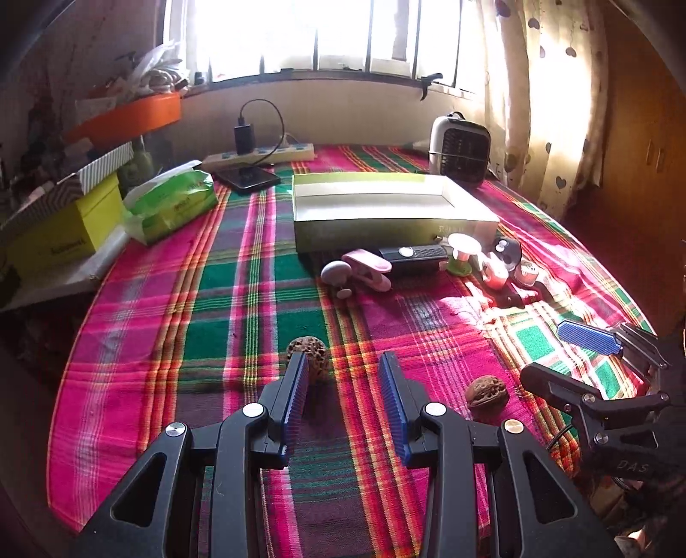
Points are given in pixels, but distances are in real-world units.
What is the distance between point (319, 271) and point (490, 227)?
211 millimetres

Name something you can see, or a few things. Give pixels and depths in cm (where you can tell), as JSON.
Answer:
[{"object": "pink clip", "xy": [369, 268], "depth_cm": 22.4}, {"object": "table", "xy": [215, 309], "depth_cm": 20.6}, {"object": "open green box", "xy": [386, 206], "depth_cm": 35.2}, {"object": "pitted walnut", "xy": [310, 357]}, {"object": "remote", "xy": [414, 254], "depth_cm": 23.5}, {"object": "smooth walnut", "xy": [488, 392], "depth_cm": 13.4}]

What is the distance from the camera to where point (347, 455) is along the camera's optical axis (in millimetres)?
129

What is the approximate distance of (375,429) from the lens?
14.1 cm

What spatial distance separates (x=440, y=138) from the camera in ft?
1.27

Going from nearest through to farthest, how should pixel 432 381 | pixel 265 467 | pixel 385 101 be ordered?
pixel 265 467 < pixel 432 381 < pixel 385 101

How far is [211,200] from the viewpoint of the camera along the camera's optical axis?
1.098 ft

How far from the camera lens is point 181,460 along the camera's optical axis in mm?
51

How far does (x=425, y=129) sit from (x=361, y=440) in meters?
0.80

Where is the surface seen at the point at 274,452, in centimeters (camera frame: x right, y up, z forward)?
(-2.0, -4.6, 6.4)

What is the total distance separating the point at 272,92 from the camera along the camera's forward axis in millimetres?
518

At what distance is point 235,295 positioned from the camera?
0.22 m

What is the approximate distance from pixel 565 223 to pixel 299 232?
43.07 inches

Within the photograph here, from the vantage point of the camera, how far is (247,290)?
0.735ft

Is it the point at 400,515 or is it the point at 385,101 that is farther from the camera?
the point at 385,101

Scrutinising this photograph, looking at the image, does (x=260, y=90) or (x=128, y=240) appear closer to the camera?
(x=128, y=240)

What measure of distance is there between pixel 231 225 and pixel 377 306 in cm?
21.8

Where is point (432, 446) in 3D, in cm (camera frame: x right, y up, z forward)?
(2.7, -4.6, 6.5)
